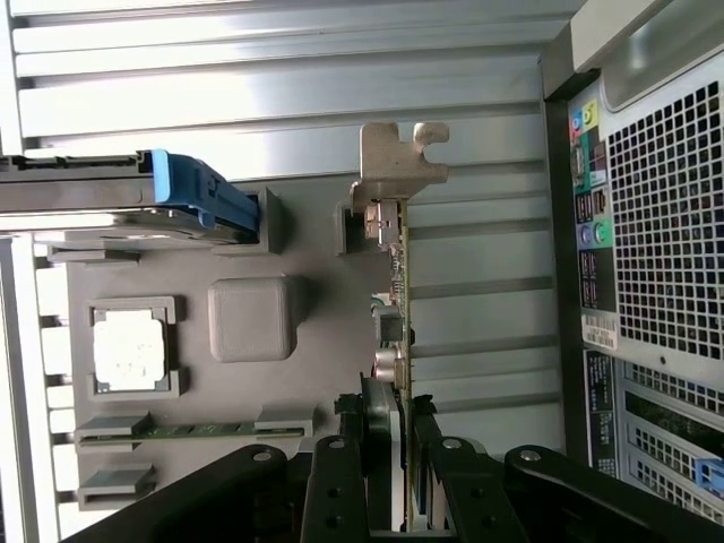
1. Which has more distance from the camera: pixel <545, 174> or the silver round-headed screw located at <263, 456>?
pixel <545, 174>
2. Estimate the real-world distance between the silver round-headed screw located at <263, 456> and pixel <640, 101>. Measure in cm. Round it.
23
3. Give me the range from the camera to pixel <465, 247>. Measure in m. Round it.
0.30
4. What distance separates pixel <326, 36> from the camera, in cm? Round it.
30
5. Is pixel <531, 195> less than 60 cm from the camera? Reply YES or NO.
YES
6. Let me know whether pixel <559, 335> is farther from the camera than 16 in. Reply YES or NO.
NO
